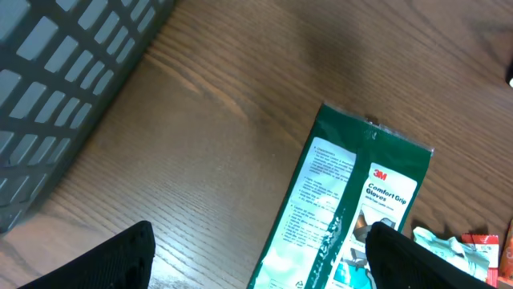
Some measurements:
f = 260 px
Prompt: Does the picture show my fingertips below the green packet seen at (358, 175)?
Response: yes

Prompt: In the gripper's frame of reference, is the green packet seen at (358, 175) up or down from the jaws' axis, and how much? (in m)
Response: down by 0.084 metres

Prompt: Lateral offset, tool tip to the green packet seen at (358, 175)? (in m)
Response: right by 0.110 metres

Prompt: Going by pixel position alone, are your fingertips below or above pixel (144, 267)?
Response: above

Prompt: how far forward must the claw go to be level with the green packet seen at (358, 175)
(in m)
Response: 0.171 metres

